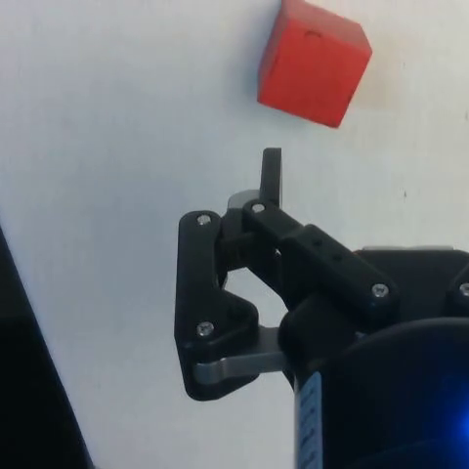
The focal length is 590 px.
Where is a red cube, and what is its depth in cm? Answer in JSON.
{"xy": [318, 51], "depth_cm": 32.1}
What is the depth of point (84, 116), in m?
0.387
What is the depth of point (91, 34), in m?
0.357
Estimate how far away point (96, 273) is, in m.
0.461
